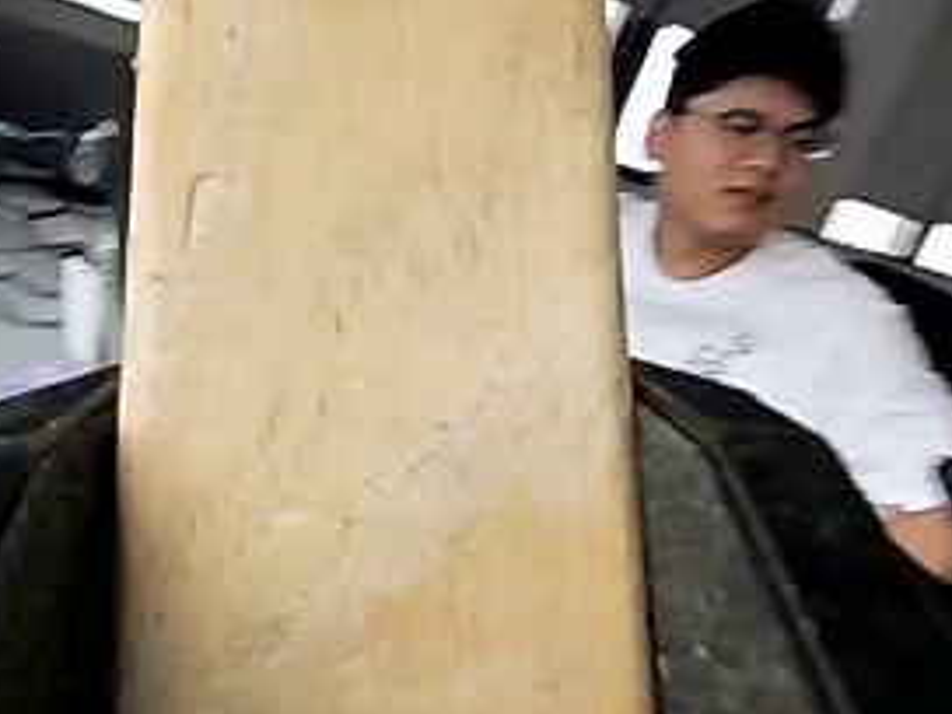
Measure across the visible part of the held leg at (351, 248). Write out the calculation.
True size ≈ 3.9 cm
Edges: (131, 248), (614, 248)
Size in the image = 614 - 131 = 483 px
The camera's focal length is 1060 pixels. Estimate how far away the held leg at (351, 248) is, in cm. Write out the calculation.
Distance from the camera = focal length · true size / size in the image = 1060 · 3.9 / 483 = 8.6 cm
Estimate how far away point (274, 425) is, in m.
0.081
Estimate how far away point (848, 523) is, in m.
0.066
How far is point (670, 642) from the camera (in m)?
0.077
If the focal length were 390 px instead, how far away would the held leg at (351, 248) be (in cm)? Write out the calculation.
Distance from the camera = focal length · true size / size in the image = 390 · 3.9 / 483 = 3.1 cm
